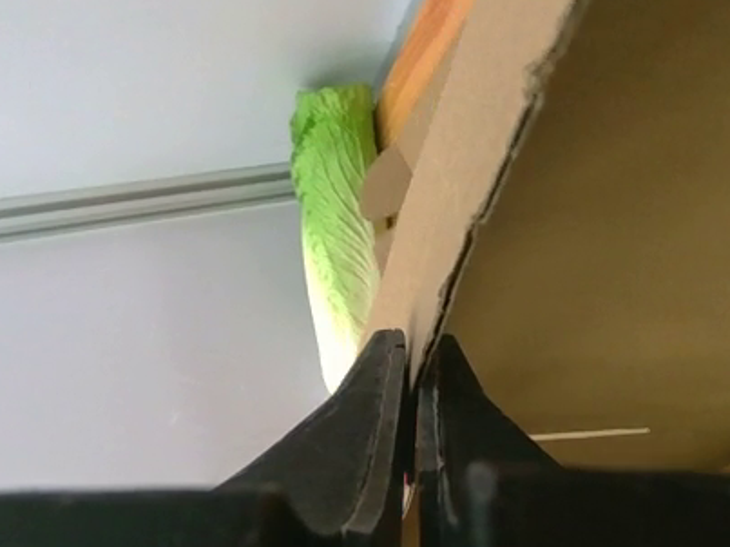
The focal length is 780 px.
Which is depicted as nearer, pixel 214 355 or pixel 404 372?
pixel 404 372

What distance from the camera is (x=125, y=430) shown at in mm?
700

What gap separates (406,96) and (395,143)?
0.044 metres

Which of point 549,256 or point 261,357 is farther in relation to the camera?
point 261,357

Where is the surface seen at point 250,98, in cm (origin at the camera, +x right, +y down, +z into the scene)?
(-10.0, -15.6, 69.7)

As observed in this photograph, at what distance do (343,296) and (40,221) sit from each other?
29.6cm

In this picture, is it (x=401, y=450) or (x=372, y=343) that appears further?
(x=372, y=343)

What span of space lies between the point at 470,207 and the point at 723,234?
104 millimetres

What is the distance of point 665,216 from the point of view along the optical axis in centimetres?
18.6

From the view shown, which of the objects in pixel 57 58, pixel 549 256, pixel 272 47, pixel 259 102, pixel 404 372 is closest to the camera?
pixel 404 372

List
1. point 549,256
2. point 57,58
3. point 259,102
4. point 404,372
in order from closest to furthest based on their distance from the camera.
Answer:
point 404,372
point 549,256
point 57,58
point 259,102

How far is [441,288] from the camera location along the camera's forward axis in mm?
136

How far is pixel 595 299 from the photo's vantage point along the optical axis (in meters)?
0.203

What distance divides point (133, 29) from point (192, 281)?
0.881 feet

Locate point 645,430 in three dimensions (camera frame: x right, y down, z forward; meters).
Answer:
(0.099, 0.055, 0.267)

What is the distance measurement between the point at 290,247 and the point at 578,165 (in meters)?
0.659

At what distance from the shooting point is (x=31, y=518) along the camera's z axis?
34mm

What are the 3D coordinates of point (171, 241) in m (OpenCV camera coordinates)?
(-0.190, -0.032, 0.782)

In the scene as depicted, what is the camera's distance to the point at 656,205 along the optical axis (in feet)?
0.597

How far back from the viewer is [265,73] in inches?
26.41

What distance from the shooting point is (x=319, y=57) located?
66.9 centimetres

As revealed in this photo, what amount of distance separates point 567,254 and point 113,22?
478 mm

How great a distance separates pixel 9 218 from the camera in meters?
0.733
